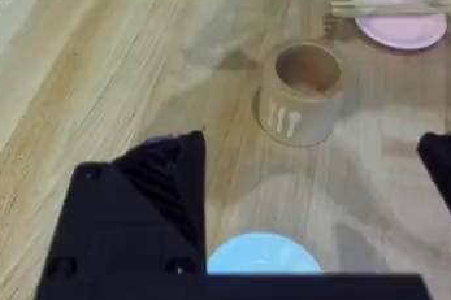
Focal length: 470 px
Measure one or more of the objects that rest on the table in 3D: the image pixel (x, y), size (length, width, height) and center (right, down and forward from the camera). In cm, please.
wooden cup: [303, 81], [5.8, 5.5, 5.8], [5.3, -3.9, 34.5] cm

